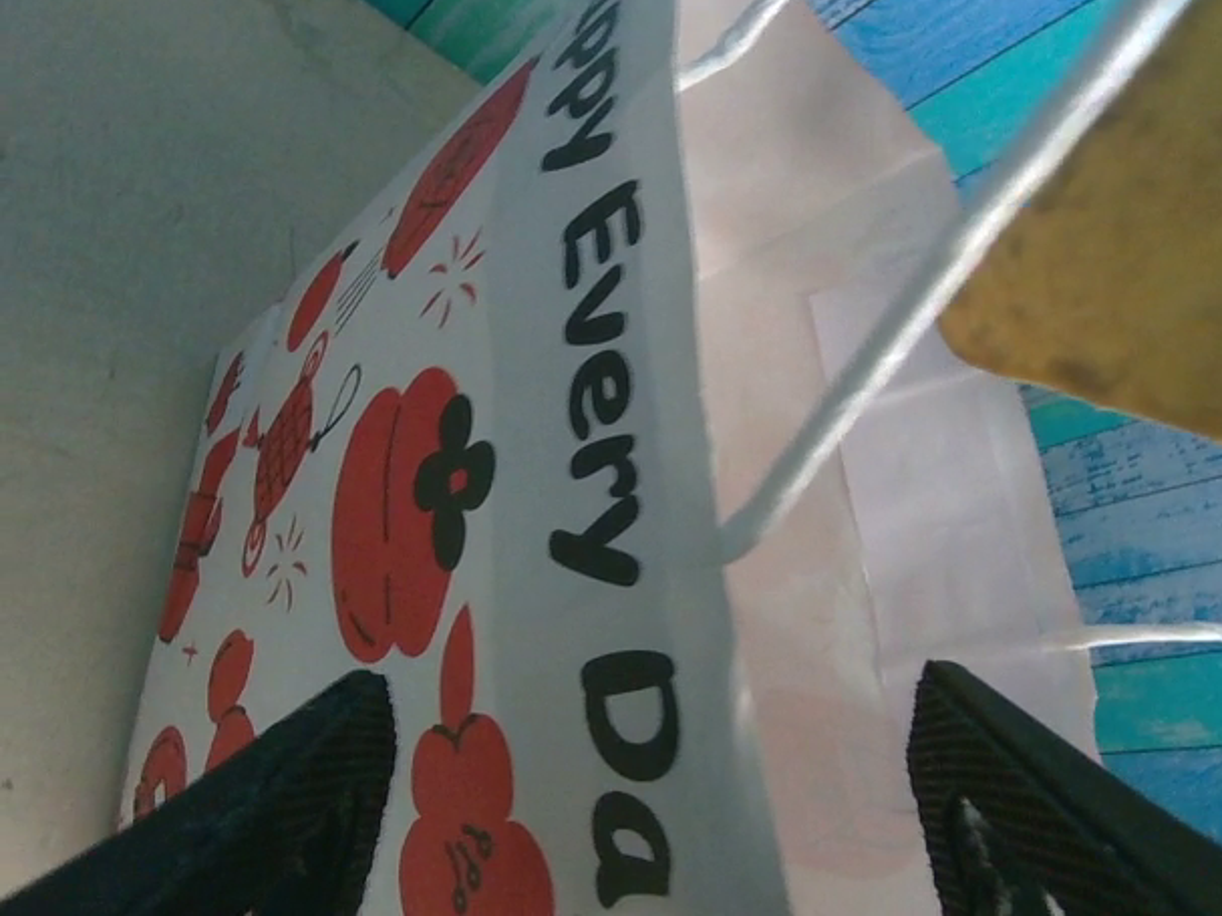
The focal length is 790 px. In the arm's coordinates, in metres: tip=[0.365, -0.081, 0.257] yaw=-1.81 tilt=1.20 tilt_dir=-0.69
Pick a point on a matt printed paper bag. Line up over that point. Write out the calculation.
Matt printed paper bag: at (449, 498)
Spot straight below the gripper: (56, 810)
Error right in the picture ≈ -0.011 m (measured parallel to the ground, though from here the point appears right of the landing spot)
Error up in the picture ≈ 0.034 m
Picture right, in the arm's axes = (cos(yaw), sin(yaw)) = (cos(-1.81), sin(-1.81)) = (-0.237, -0.972)
Picture up, in the arm's axes = (-sin(yaw), cos(yaw)) = (0.972, -0.237)
Move = error right * picture right + error up * picture up = -0.011 * (-0.237, -0.972) + 0.034 * (0.972, -0.237) = (0.036, 0.003) m
Goal = tip + move = (0.365, -0.081) + (0.036, 0.003) = (0.401, -0.078) m
Distance to move = sqrt(0.036^2 + 0.003^2) = 0.036 m
Lined up already (within 0.02 m)? 0.036 >= 0.02, so no
